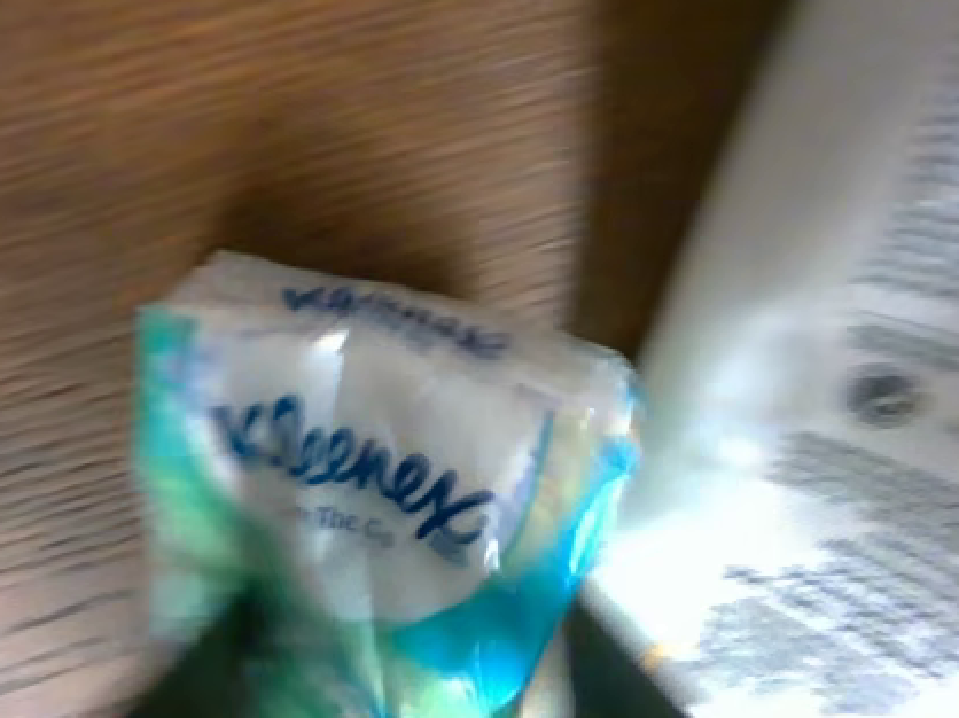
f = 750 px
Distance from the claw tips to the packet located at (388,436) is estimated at 3 centimeters.
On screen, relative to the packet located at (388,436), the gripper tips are lower.
